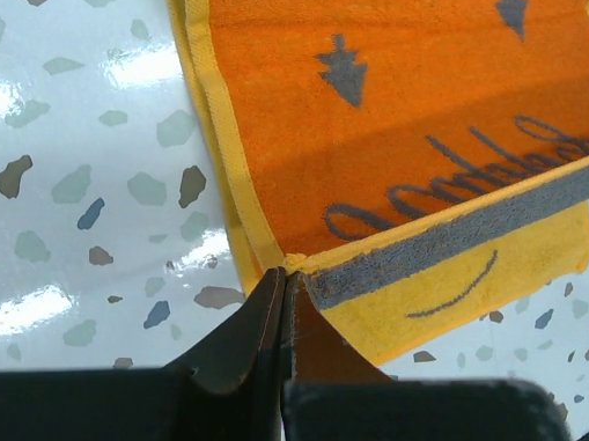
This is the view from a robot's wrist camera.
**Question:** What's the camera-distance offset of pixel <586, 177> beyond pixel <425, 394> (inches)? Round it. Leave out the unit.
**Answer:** 6

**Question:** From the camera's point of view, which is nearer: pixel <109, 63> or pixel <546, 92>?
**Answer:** pixel <109, 63>

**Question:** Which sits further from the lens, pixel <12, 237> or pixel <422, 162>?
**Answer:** pixel <422, 162>

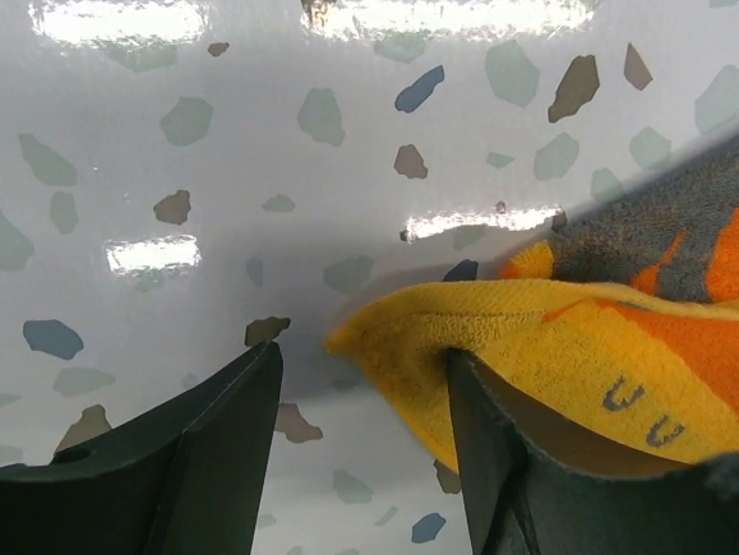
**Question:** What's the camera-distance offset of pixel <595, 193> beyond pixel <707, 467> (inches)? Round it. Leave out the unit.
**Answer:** 5

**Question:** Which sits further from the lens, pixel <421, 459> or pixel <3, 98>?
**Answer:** pixel <421, 459>

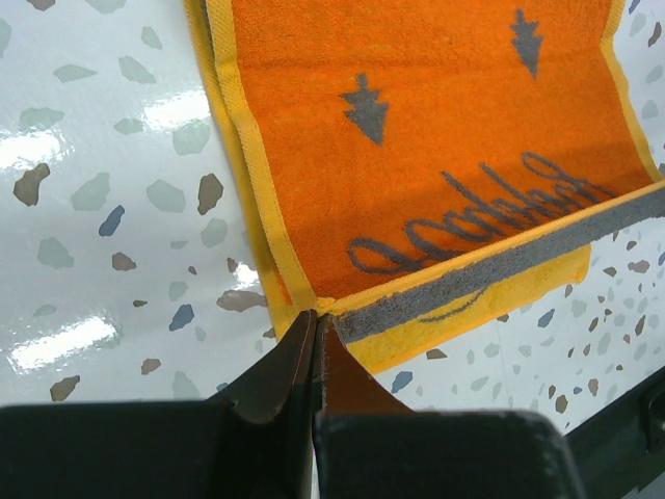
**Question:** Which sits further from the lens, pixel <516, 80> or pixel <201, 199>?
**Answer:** pixel <516, 80>

